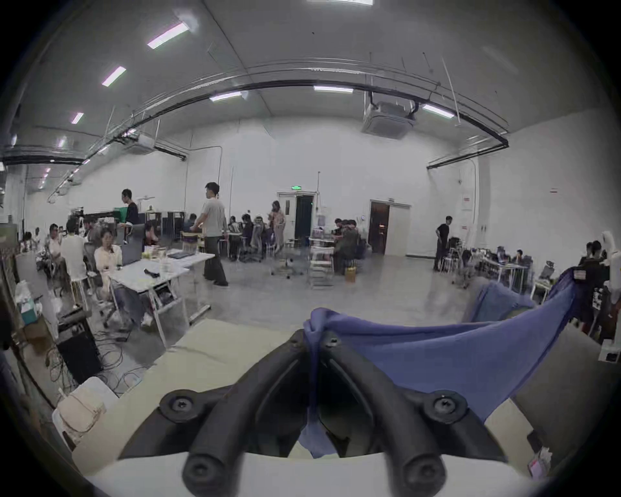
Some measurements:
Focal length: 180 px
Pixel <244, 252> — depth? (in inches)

Somewhere near 179.9 inches.

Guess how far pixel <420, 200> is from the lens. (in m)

Close to 6.339 metres.

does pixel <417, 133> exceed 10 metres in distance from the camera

no

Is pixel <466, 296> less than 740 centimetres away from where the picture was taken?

yes

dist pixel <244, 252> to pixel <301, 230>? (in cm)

279.6 centimetres or so.

